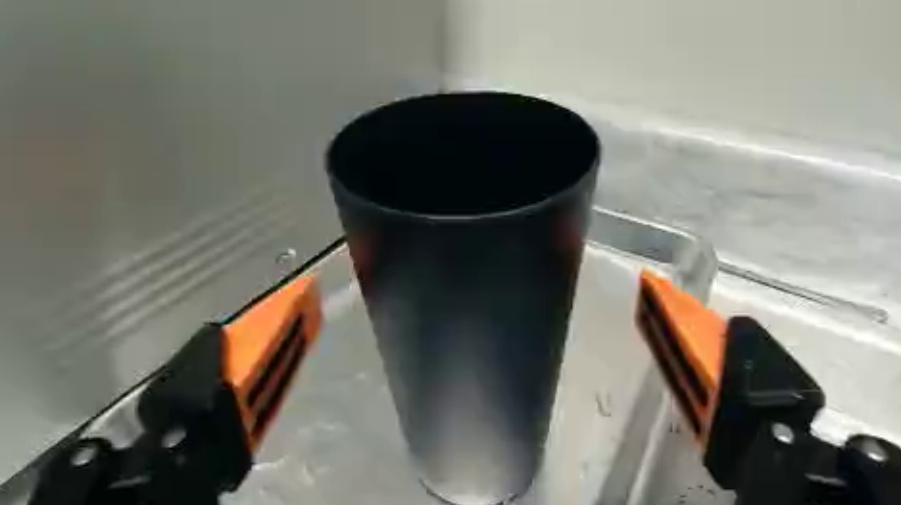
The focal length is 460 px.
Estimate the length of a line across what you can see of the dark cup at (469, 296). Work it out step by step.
Actual span ~ 6.9 cm
Opposite edges: (358, 276), (567, 314)
Span in pixels = sqrt((567 - 358)**2 + (314 - 276)**2) = 212 px
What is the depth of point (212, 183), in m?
0.238
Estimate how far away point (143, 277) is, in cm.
22.1
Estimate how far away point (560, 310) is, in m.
0.151
